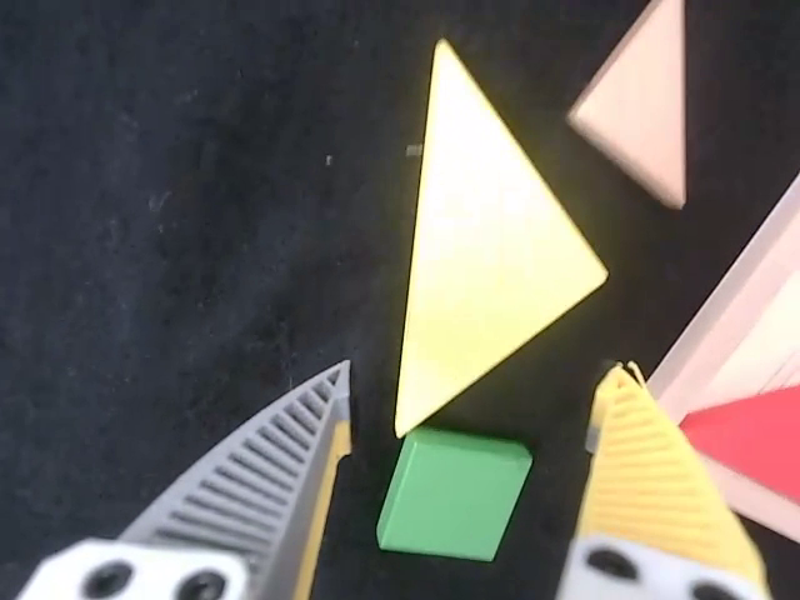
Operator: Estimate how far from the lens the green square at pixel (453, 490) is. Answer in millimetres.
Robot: 151 millimetres
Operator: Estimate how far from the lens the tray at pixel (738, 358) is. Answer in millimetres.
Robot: 151 millimetres
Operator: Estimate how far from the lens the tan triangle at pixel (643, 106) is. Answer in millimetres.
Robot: 130 millimetres
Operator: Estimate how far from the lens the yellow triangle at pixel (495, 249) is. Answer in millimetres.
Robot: 135 millimetres
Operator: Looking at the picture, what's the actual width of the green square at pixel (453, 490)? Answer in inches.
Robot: 1.3 inches
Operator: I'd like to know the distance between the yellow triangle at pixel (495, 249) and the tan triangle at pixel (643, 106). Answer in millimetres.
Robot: 46 millimetres
